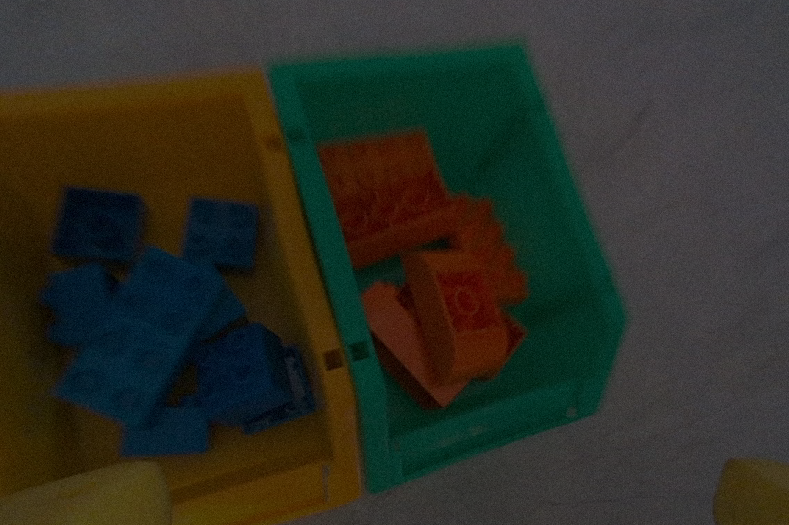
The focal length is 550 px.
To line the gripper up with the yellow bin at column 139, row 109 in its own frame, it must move 4.2 cm up.
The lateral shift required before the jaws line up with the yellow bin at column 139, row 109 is 11.3 cm left.
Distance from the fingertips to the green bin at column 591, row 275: 16.5 cm.
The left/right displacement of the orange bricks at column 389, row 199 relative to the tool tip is 2.3 cm left.
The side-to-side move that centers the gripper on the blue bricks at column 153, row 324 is 10.8 cm left.
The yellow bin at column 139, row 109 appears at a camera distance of 20.5 cm.
